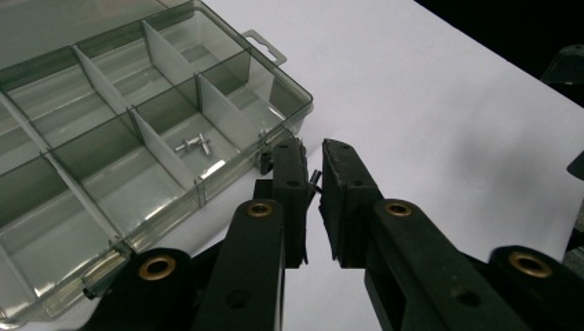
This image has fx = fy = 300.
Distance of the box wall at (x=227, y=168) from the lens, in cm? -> Somewhere near 17.5 cm.
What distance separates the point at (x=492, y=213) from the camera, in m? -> Somewhere near 0.242 m.
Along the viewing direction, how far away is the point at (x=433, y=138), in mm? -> 269 mm, roughly.
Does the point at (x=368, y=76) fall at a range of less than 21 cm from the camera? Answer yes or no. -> no
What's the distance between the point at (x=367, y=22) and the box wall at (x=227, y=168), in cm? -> Somewhere around 26.1 cm.
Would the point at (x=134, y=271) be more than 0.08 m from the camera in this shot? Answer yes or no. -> no
